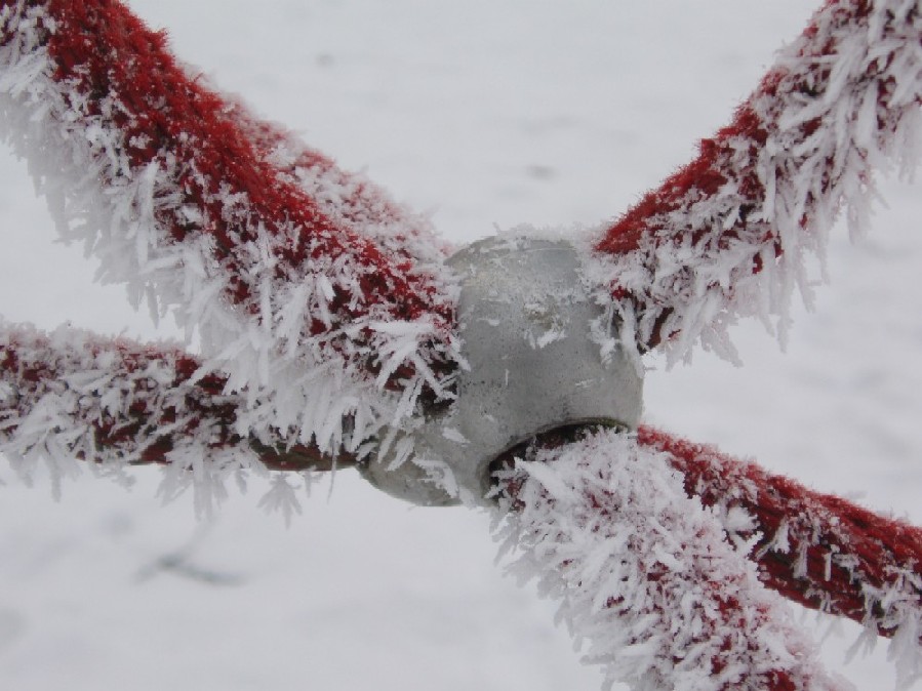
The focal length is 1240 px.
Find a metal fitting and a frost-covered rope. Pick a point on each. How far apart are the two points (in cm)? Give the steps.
Metal fitting: at (518, 368), depth ≈ 24.0 cm
Frost-covered rope: at (648, 572), depth ≈ 22.1 cm
Difference across the image ≈ 4.2 cm
Depth difference = 24.0 - 22.1 = 1.9 cm
Distance = sqrt(difference across the image^2 + depth difference^2) = sqrt(4.2^2 + 1.9^2) = 4.6 cm
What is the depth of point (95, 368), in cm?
26.6
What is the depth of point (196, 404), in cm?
27.1
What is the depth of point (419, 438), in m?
0.252
